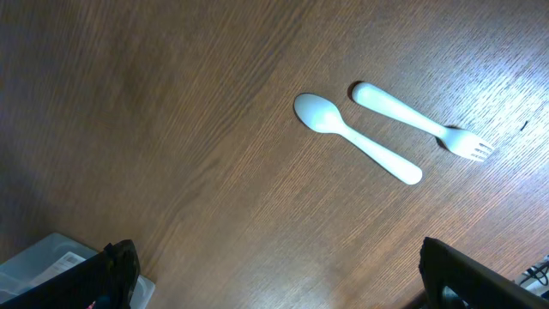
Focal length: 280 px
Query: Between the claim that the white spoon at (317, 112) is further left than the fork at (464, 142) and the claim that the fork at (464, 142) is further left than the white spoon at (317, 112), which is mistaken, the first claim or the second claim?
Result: the second claim
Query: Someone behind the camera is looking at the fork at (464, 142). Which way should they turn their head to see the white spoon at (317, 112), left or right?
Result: left
